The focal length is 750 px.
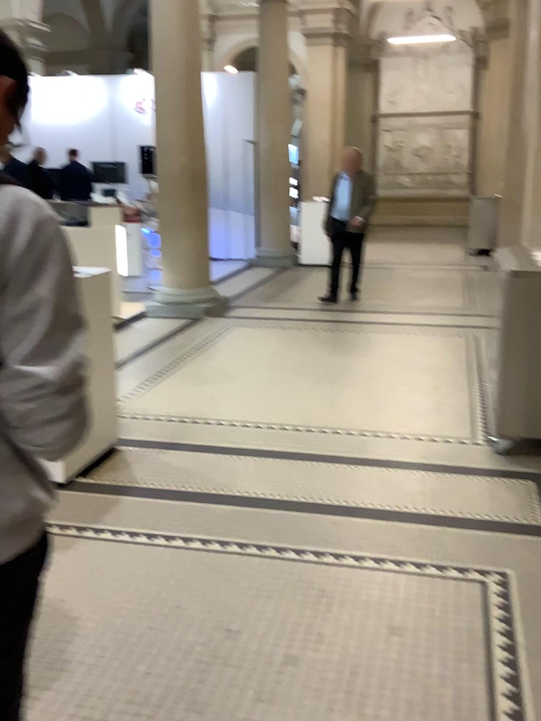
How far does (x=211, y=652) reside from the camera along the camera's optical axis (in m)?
2.46

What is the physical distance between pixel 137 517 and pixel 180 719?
4.31ft

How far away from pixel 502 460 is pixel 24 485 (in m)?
3.29

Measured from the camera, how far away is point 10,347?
3.34ft

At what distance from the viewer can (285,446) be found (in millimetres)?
4272

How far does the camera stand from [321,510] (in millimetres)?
3476

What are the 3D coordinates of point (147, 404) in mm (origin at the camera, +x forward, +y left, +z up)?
(4978, 800, -287)

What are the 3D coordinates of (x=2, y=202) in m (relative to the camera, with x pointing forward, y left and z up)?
(1.03, 0.36, 0.21)

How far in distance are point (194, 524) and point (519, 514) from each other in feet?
4.78

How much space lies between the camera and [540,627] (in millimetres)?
2556

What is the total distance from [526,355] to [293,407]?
1.60 metres

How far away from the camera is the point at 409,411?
15.7 feet

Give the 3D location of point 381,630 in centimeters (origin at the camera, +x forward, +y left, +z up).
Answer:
(255, -37, -90)

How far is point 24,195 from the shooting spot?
1044mm

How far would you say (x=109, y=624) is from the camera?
2614 millimetres

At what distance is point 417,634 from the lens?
8.29 feet

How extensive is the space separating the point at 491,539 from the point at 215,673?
1379 millimetres
